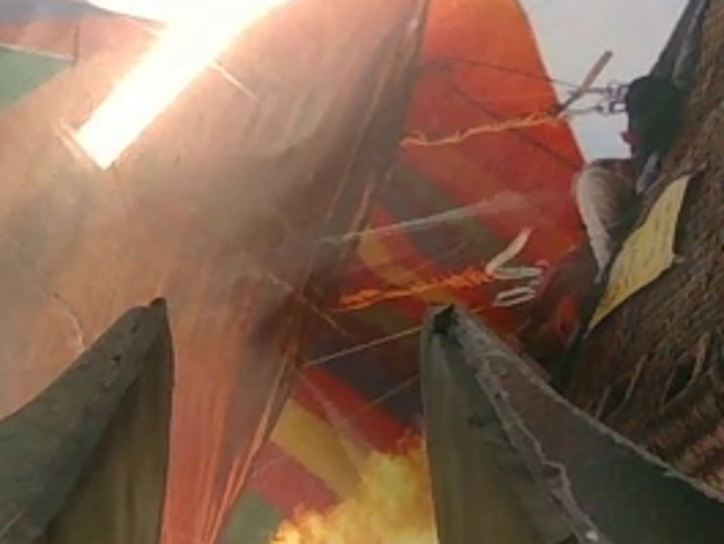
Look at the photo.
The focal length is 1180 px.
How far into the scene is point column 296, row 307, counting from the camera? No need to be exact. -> About 16 cm.
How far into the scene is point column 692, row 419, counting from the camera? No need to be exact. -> About 15 cm.
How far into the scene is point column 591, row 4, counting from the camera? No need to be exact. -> About 14 cm.
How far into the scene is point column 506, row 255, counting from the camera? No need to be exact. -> About 15 cm.
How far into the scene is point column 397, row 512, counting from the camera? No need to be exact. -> About 16 cm.
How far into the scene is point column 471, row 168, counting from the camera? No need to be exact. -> About 15 cm.
